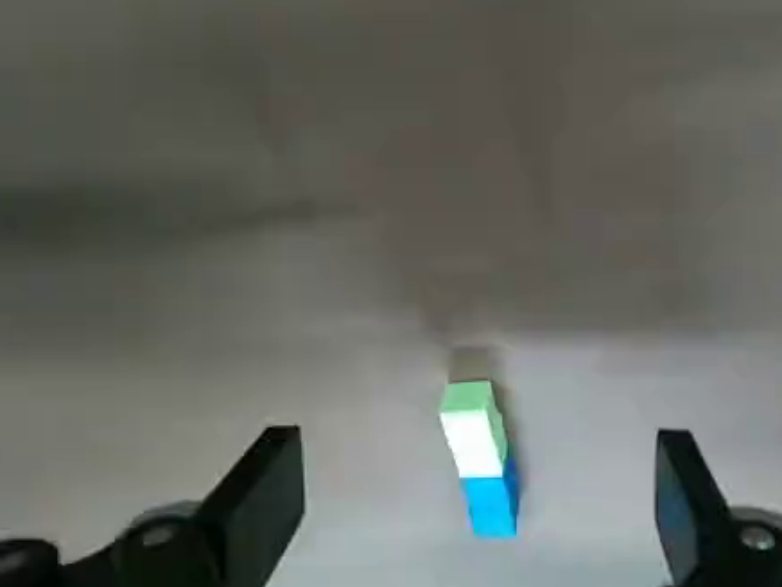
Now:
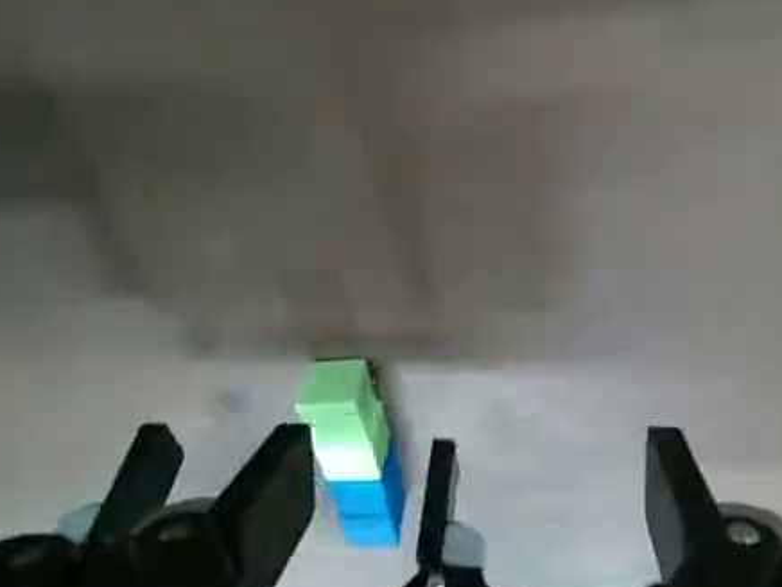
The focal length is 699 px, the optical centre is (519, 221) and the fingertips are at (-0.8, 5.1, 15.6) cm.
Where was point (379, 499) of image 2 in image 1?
[500, 493]
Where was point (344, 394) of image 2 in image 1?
[476, 403]
